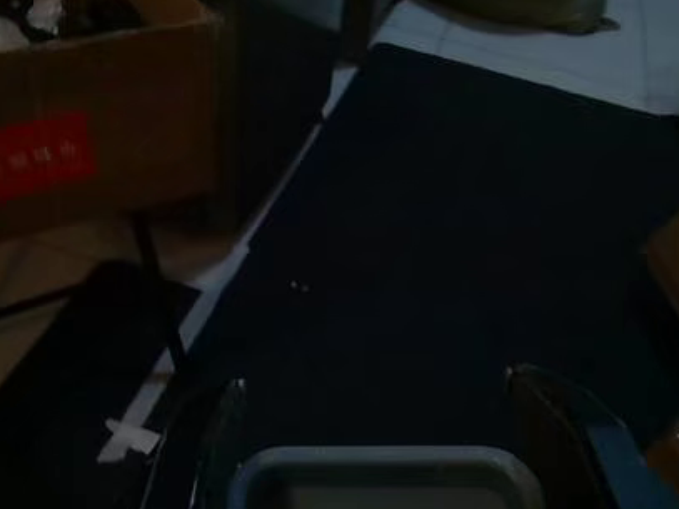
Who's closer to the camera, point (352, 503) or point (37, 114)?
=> point (352, 503)
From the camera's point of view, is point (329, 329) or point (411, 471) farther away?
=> point (329, 329)
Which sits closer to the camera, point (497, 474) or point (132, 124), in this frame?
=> point (497, 474)
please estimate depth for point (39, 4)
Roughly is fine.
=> 63 cm
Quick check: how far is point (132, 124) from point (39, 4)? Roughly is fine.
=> 16 cm
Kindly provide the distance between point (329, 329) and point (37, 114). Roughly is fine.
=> 61 cm
